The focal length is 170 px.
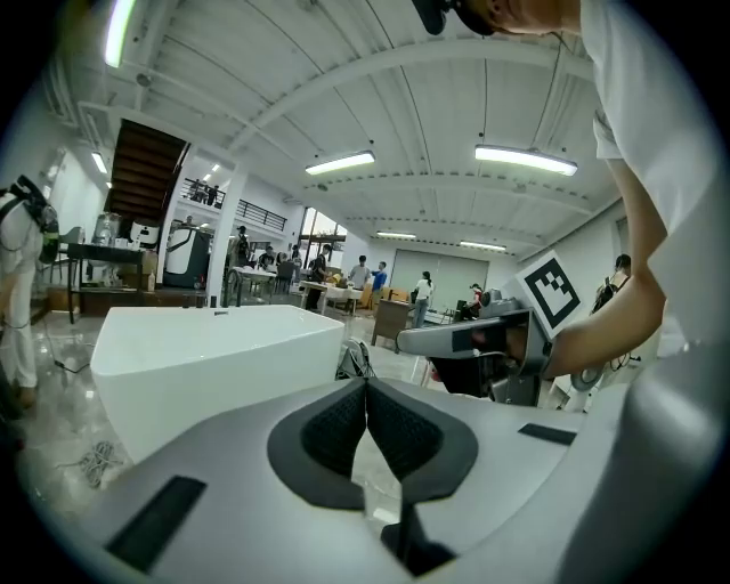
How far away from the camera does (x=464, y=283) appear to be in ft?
15.664

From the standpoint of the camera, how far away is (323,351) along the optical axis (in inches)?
46.66

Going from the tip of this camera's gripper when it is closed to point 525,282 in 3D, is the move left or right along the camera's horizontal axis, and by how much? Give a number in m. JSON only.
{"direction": "right", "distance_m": 0.141}

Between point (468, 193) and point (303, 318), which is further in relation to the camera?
point (468, 193)

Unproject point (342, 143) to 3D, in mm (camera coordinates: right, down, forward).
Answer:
(-322, -2196, 2051)

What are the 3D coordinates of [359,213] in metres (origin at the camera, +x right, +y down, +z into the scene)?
(-0.139, -2.245, 4.649)

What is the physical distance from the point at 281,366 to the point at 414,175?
319.7cm

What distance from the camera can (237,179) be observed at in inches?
90.59

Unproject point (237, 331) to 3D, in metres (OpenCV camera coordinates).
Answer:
(-0.692, 0.212, 0.805)

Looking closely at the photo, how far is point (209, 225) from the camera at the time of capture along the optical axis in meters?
5.991

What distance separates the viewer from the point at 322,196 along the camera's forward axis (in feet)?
12.728

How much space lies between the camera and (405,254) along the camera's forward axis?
5.181 metres

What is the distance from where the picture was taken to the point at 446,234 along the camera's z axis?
4.220m

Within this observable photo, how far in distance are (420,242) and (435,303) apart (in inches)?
77.47

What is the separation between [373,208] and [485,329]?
179.98 inches

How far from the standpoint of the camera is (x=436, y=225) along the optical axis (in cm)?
424.4

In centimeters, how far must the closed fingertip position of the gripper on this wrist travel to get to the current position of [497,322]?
11.9

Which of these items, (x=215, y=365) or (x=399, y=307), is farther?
(x=399, y=307)

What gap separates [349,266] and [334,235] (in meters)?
1.101

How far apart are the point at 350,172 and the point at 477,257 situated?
4264 mm

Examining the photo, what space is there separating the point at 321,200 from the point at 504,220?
4.412m

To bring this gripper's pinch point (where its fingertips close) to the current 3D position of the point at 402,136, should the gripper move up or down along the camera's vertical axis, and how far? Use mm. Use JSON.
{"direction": "up", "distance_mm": 2075}

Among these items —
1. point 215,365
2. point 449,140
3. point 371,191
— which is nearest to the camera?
point 215,365

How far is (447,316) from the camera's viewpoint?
492.2 cm

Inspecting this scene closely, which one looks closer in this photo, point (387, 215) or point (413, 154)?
point (413, 154)

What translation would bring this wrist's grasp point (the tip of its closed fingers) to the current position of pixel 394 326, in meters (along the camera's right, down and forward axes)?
(0.436, 0.468, 2.451)

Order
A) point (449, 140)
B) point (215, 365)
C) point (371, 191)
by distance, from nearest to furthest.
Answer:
point (215, 365) < point (449, 140) < point (371, 191)
